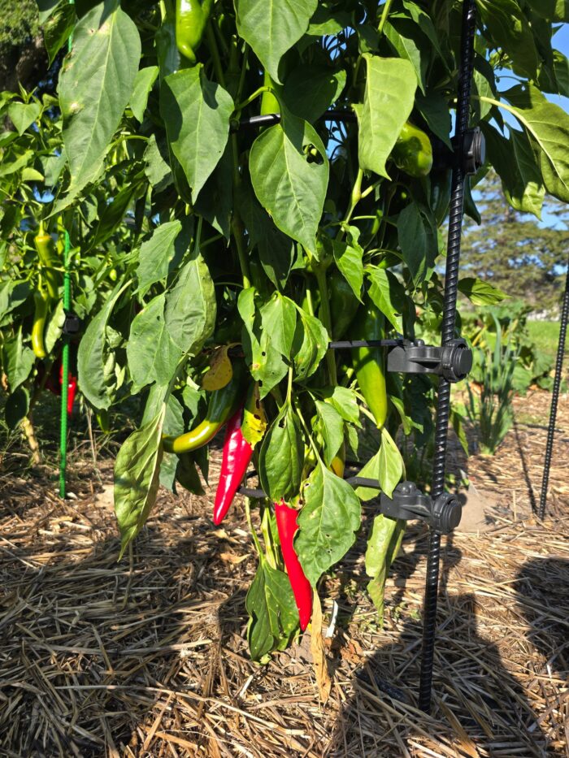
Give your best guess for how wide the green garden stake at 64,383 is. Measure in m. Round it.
About 0.01 m.
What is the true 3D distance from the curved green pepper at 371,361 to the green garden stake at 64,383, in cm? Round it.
My estimate is 83 cm.
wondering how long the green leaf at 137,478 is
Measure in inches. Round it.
My estimate is 7 in.
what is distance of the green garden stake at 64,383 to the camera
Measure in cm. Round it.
Around 163 cm.
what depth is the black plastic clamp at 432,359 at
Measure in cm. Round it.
It's 92 cm away.
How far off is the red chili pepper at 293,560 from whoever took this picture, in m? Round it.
Roughly 1.01 m from the viewpoint.
